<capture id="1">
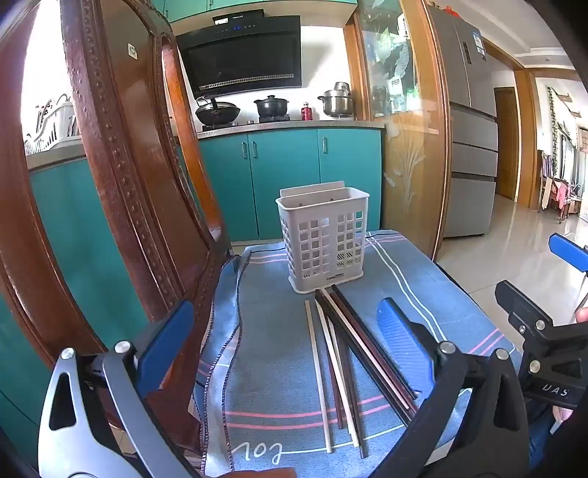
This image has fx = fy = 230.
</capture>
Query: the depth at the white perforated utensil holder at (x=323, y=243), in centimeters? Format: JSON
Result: {"result_cm": 35.5}
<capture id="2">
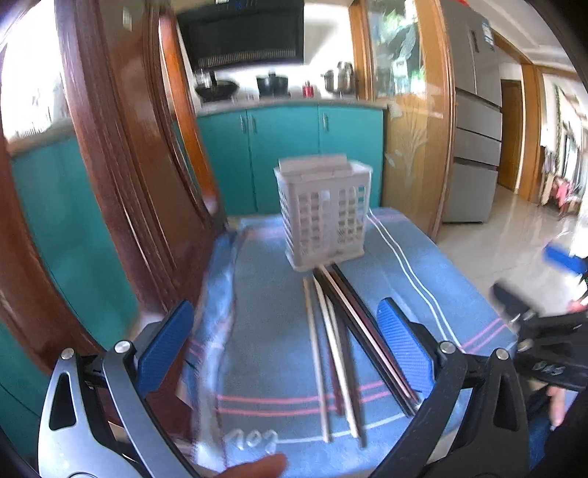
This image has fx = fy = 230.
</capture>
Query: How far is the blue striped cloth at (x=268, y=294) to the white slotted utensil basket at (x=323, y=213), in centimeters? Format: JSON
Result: {"result_cm": 14.5}
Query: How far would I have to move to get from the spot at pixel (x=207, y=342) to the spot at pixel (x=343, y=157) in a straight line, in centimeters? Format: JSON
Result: {"result_cm": 36.0}
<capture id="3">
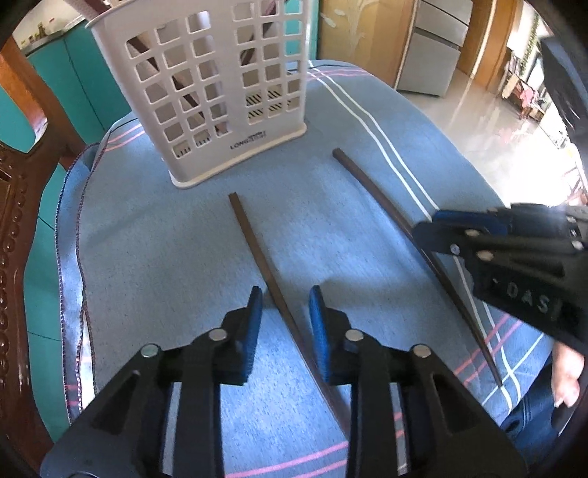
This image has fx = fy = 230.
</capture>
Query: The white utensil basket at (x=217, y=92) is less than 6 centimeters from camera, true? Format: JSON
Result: {"result": false}
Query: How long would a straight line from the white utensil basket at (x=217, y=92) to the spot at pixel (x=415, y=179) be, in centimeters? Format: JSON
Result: {"result_cm": 17.0}
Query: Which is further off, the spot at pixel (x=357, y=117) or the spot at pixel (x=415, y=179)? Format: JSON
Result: {"result": "spot at pixel (x=357, y=117)"}
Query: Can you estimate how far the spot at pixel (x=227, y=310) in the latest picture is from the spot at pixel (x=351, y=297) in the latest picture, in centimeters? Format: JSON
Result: {"result_cm": 7.5}
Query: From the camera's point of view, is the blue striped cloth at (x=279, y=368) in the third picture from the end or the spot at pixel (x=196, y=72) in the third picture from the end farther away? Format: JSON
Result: {"result": "spot at pixel (x=196, y=72) in the third picture from the end"}
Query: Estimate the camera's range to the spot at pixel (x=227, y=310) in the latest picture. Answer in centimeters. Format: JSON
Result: {"result_cm": 12.7}
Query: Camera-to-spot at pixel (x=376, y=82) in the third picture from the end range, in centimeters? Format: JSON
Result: {"result_cm": 119.6}
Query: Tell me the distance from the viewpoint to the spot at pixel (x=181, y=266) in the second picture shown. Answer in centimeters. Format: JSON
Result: {"result_cm": 22.0}
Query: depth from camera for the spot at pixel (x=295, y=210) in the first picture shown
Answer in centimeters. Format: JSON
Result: {"result_cm": 31.9}
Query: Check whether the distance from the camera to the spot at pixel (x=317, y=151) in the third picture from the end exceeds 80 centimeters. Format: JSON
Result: {"result": true}
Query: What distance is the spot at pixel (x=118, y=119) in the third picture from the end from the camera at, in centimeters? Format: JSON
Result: {"result_cm": 14.8}
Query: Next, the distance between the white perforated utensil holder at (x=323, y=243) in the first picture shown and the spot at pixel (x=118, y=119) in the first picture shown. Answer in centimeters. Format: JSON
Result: {"result_cm": 32.4}
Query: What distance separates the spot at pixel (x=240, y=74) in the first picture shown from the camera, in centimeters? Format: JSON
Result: {"result_cm": 138.1}
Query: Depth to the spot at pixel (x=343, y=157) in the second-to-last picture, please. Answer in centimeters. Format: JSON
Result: {"result_cm": 37.6}
